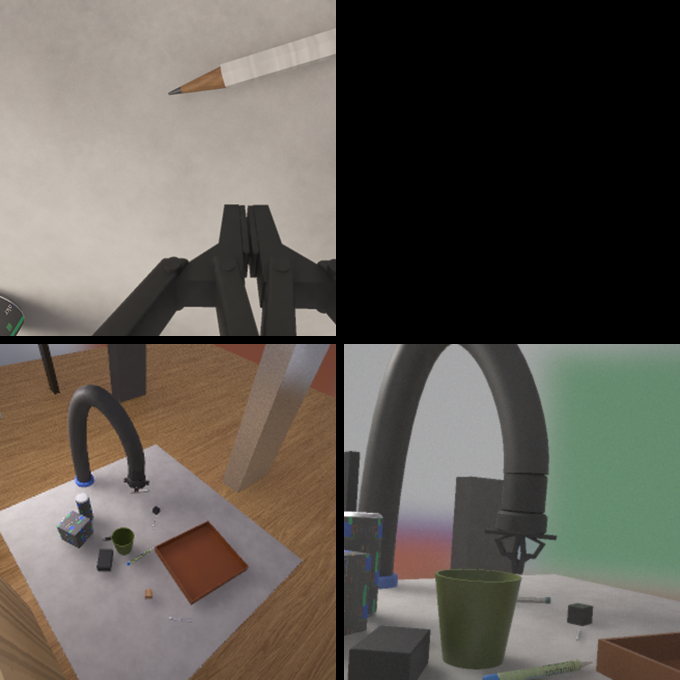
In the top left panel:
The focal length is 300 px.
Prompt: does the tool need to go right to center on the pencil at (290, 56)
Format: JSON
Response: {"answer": true}

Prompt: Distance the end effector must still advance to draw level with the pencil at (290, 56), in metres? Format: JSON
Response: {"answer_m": 0.044}

